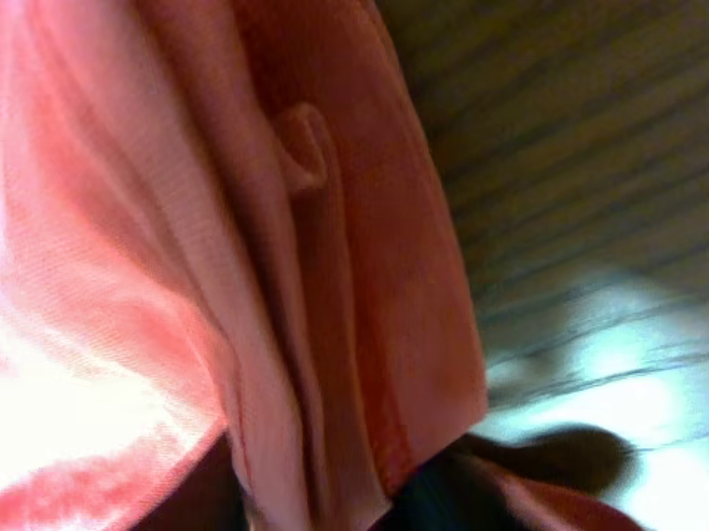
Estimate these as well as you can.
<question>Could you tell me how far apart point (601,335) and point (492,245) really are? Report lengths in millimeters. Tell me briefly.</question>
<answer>Looks like 22 mm.</answer>
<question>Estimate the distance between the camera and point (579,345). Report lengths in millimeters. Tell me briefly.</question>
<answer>78 mm, roughly.</answer>
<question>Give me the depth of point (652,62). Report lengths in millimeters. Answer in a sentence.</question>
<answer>It's 58 mm away.</answer>
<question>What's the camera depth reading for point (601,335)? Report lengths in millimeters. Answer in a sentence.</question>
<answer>Point (601,335) sits about 76 mm away.</answer>
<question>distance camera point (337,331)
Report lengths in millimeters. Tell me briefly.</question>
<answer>Close to 77 mm.</answer>
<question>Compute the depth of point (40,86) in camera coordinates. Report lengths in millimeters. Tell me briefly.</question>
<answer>73 mm, roughly.</answer>
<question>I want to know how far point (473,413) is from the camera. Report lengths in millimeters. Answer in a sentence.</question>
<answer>It's about 87 mm away.</answer>
